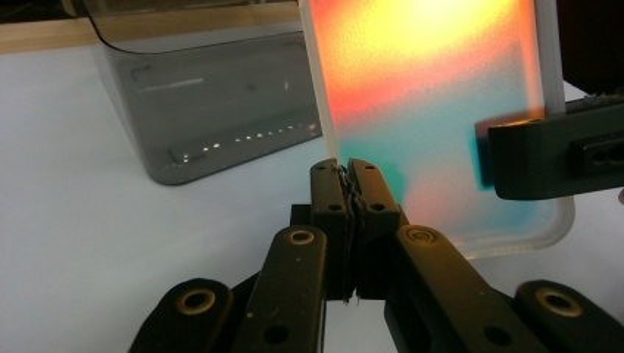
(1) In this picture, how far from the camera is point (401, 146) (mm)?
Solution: ~124 mm
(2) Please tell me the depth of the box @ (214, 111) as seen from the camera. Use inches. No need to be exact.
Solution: ~11 in
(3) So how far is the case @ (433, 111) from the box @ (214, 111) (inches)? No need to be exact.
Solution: ~8 in
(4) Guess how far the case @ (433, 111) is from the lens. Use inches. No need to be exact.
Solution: ~5 in
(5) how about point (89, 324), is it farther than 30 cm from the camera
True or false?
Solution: False
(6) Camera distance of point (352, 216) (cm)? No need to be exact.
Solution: ~8 cm
